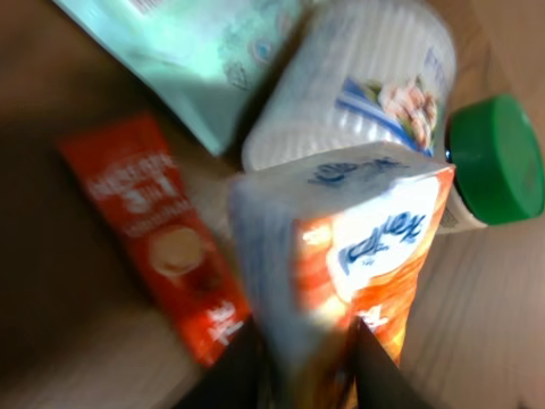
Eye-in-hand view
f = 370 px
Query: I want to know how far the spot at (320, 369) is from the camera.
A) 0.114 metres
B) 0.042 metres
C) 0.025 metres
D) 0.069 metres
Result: D
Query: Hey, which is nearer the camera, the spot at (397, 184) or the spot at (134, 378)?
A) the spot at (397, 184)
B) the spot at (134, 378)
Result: A
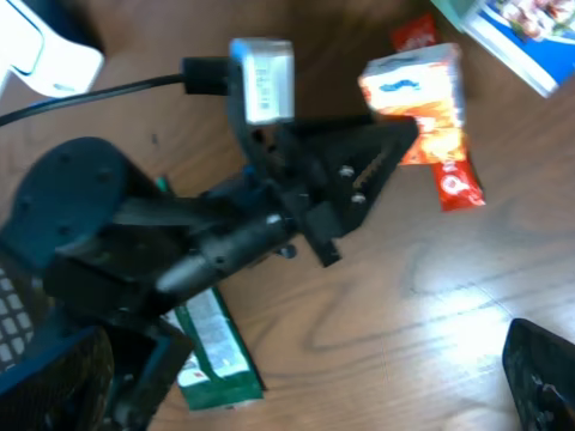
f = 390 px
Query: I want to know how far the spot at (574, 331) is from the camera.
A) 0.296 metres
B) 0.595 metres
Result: A
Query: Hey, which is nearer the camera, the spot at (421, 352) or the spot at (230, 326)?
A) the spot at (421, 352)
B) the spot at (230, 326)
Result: A
